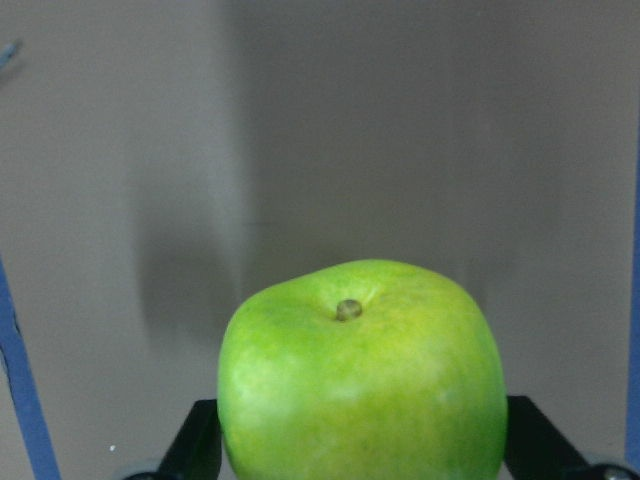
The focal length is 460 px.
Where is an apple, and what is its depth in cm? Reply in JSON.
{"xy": [361, 370], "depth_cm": 11.6}
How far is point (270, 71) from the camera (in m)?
0.147
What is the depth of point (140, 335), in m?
0.164
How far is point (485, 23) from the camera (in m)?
0.148
